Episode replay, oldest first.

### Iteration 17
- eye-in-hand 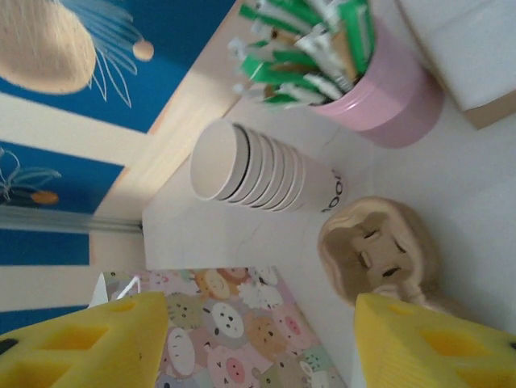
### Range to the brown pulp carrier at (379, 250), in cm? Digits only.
35.2

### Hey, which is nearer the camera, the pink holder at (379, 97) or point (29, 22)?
pink holder at (379, 97)


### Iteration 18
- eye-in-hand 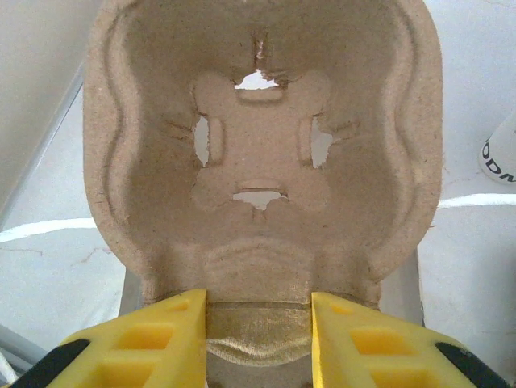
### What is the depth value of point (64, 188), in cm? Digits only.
46.1

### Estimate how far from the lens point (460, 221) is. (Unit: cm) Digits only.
36.0


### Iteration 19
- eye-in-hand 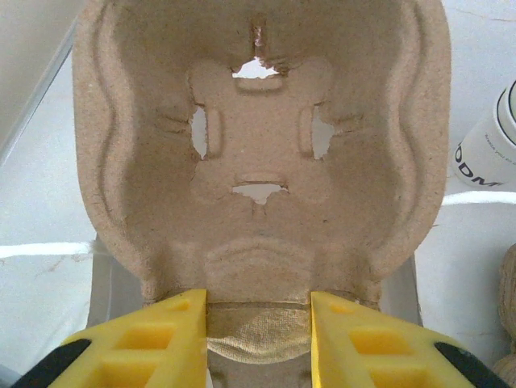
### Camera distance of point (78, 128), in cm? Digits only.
8.2

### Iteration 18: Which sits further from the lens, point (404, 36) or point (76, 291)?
point (76, 291)

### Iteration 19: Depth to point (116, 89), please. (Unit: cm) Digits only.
8.3


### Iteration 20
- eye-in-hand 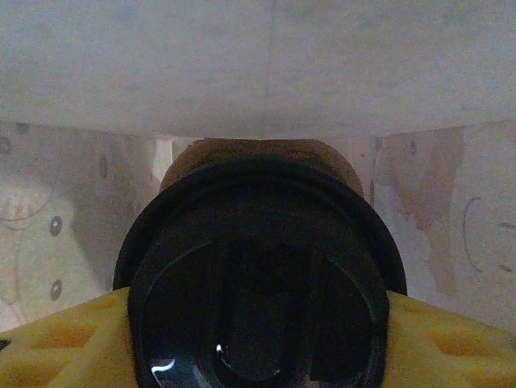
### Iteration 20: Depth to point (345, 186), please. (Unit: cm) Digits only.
8.4

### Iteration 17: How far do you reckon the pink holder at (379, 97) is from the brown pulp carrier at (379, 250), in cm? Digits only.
16.5

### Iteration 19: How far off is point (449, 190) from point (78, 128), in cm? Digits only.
40.1

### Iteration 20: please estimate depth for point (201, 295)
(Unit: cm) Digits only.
7.3

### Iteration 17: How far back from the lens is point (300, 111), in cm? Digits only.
54.0

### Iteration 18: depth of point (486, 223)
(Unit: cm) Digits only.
35.5

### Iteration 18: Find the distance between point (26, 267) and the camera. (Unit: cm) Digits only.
43.4

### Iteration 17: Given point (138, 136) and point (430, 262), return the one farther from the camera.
point (138, 136)

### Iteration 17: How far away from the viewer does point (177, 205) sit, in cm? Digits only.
81.4

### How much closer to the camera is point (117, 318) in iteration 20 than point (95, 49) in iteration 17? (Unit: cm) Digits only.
43.9

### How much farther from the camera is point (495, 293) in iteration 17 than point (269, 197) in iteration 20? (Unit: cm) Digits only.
22.6

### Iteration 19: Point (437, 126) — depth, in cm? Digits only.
8.1

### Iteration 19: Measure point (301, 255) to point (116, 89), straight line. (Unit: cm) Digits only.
6.7

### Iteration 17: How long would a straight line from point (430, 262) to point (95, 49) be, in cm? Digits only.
56.6

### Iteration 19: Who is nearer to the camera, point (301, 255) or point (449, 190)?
point (301, 255)

